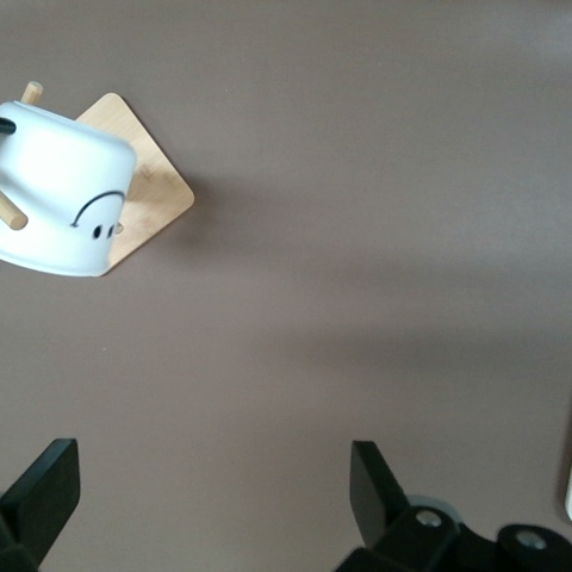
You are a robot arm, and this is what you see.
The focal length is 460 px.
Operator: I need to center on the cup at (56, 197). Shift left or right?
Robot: left
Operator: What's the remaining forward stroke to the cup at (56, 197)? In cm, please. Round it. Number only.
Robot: 12
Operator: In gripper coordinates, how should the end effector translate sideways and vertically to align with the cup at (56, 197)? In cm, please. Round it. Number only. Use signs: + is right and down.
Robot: [-10, -11]
